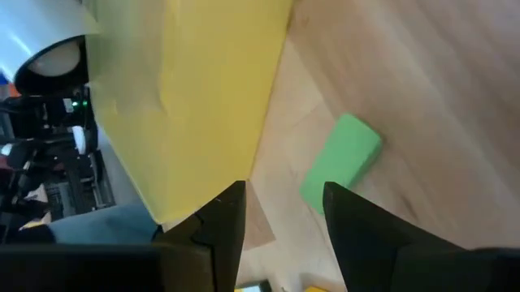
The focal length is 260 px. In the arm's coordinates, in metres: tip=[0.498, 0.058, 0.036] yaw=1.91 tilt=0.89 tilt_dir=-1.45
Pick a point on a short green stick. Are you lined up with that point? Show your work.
Short green stick: at (341, 163)
Going straight down, the gripper lands at: (332, 176)
Offset right in the image ≈ 0.004 m
Offset up in the image ≈ 0.008 m
Image right, in the arm's axes = (cos(yaw), sin(yaw)) = (cos(1.91), sin(1.91)) = (-0.333, 0.943)
Image up, in the arm's axes = (-sin(yaw), cos(yaw)) = (-0.943, -0.333)
Move = offset right · image right + offset up · image up = 0.004 · (-0.333, 0.943) + 0.008 · (-0.943, -0.333) = (-0.009, 0.001) m
Goal = tip + move = (0.498, 0.058) + (-0.009, 0.001) = (0.489, 0.059) m
Distance to move = √((-0.009)² + 0.001²) = 0.009 m
Lined up (within 0.02 m)? 0.009 < 0.02, so yes
